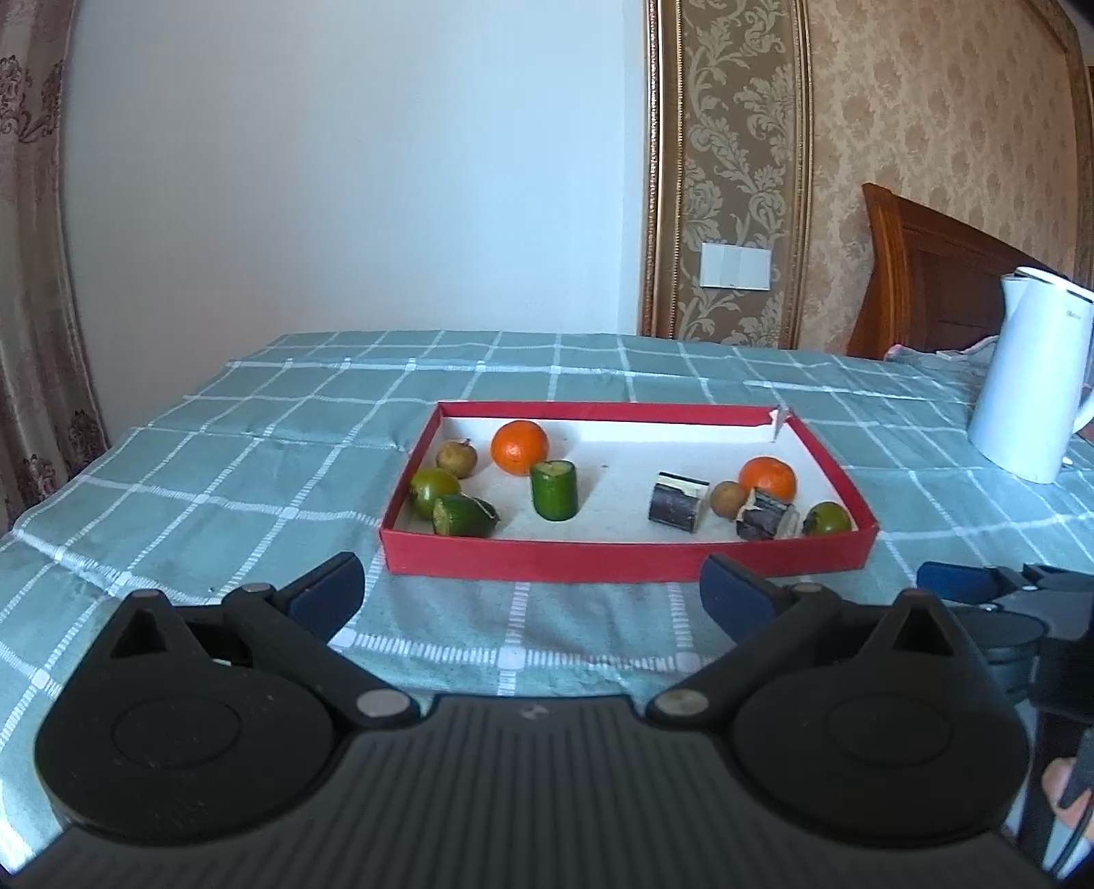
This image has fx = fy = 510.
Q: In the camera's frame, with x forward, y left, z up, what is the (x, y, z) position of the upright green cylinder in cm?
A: (33.2, -1.4, -3.7)
